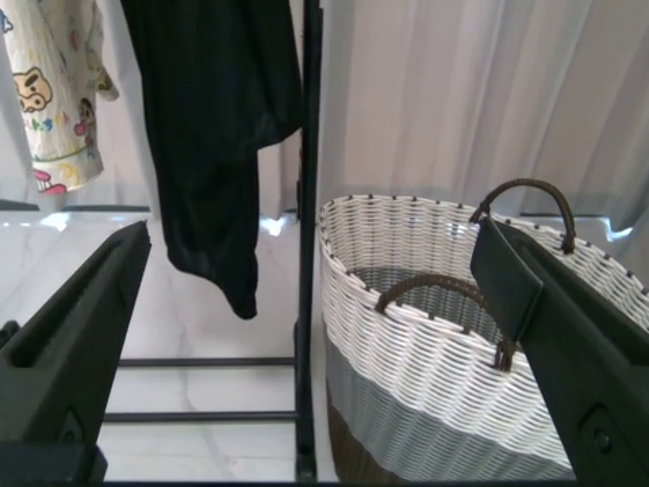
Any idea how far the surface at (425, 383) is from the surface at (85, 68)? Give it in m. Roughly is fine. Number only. 0.5
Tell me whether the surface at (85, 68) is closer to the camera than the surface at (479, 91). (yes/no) yes
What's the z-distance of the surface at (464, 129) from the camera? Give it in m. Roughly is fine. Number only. 1.4
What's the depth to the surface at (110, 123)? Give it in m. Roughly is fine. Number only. 1.4
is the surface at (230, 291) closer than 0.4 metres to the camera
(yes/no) no
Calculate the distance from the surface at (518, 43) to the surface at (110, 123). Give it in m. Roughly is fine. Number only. 1.3
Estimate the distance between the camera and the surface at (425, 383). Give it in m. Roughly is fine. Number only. 0.5
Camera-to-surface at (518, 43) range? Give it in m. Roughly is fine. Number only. 1.3
